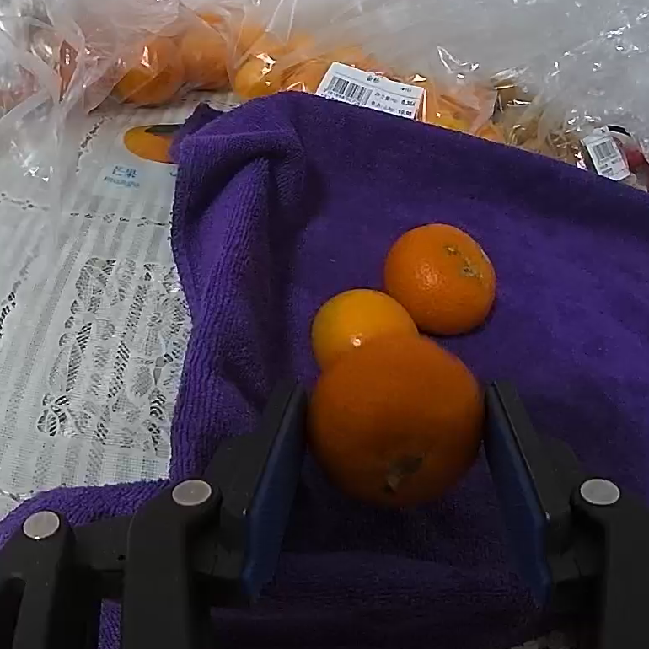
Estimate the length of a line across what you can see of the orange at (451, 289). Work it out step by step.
Physical span ~ 4.2 cm
Endpoints: (404, 235), (481, 323)
Span in the image = sqrt((481 - 404)**2 + (323 - 235)**2) = 117 px
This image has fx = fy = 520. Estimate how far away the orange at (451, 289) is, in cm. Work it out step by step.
Distance from the camera = focal length * physical span / span in the image = 520 * 4.2 / 117 = 18.7 cm
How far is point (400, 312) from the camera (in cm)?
15.7
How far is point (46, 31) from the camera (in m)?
0.181
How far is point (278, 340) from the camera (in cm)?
16.2
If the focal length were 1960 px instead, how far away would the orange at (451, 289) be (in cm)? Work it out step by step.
Distance from the camera = focal length * physical span / span in the image = 1960 * 4.2 / 117 = 70.4 cm
